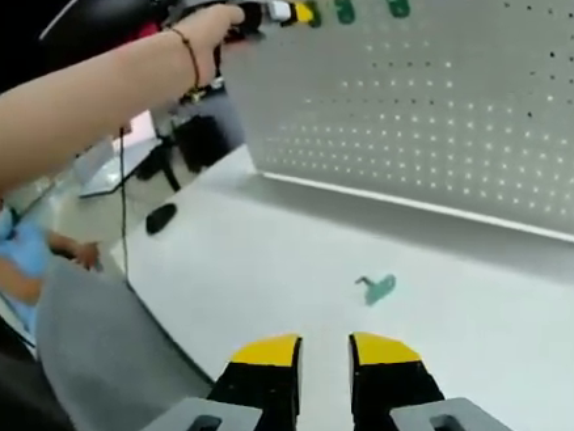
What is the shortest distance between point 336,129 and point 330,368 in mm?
352

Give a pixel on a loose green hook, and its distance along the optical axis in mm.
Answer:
(375,287), 306 mm

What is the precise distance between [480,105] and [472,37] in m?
0.086

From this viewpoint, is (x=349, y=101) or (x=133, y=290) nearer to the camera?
(x=349, y=101)

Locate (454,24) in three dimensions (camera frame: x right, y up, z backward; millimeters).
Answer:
(178, 215, -213)

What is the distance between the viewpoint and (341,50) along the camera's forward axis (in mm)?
333

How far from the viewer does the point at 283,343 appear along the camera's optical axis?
3.71 inches

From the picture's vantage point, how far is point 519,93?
0.208 meters

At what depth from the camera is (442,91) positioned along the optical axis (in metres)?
0.277

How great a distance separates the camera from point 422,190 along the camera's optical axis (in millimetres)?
393

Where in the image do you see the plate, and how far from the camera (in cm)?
[465, 91], 25.6 cm

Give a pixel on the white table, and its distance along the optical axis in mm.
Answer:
[531, 328], 199 mm

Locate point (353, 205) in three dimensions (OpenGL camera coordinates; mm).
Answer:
(115, 18, -475)

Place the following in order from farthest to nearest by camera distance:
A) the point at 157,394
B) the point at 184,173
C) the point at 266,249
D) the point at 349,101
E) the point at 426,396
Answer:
the point at 184,173 > the point at 266,249 > the point at 349,101 > the point at 157,394 > the point at 426,396

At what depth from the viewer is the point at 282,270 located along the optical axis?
40.5cm

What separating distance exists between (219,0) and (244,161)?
0.569 meters

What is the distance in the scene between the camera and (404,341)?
0.855 ft

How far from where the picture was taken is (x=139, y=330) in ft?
1.285

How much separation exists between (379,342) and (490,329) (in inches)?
9.49

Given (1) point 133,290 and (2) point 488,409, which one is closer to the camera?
(2) point 488,409
